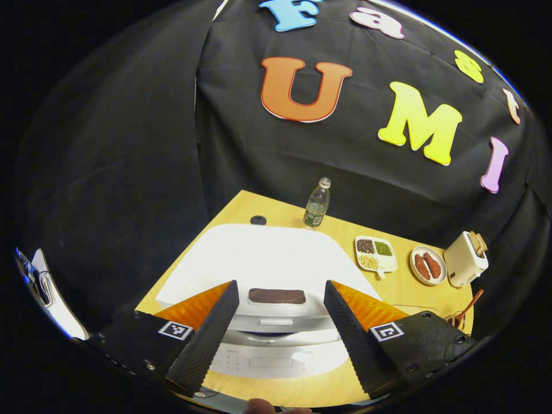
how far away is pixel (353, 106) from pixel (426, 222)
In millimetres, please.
614 mm

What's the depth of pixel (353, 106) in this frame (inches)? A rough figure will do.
19 in

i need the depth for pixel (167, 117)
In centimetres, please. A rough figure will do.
47 cm

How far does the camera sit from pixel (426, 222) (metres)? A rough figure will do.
0.59 m

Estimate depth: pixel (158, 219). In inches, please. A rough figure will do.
24 in

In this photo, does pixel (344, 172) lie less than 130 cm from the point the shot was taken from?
yes

